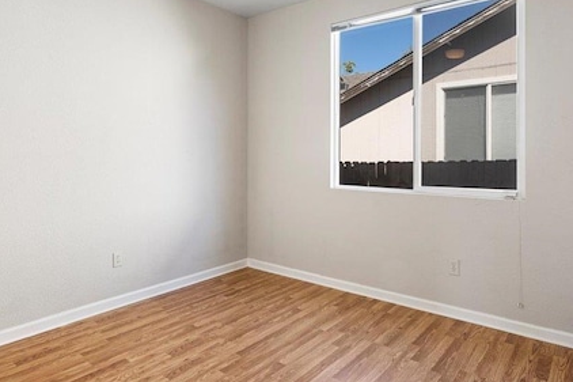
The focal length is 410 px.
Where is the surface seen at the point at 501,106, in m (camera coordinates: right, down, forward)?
(1.66, -0.66, 3.19)

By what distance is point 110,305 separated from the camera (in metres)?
3.51

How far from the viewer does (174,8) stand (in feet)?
12.7

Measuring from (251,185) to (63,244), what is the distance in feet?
6.97

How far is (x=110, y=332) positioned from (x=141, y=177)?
4.32 ft

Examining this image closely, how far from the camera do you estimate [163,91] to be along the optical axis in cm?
384

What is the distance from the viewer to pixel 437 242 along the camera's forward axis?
3.46m

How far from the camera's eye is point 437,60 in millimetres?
3512

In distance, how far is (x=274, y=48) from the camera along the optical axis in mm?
4440

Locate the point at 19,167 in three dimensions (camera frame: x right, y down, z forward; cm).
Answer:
(-191, -17, 291)

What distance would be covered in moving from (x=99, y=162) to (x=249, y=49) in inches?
86.6

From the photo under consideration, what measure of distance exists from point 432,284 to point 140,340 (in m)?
2.32

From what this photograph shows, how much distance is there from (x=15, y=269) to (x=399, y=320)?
2.88 meters

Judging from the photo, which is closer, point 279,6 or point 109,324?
point 109,324

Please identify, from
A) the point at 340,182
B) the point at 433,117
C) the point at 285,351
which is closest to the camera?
the point at 285,351

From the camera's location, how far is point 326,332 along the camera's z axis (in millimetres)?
3119

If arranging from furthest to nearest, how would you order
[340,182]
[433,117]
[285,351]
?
[340,182] → [433,117] → [285,351]

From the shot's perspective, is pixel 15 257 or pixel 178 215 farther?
pixel 178 215

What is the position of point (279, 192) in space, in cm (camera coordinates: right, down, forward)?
(-8, 1, 453)

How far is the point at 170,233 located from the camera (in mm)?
3977

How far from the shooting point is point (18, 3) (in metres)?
2.82

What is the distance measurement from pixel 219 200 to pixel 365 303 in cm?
185

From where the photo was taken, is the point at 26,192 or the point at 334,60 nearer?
the point at 26,192
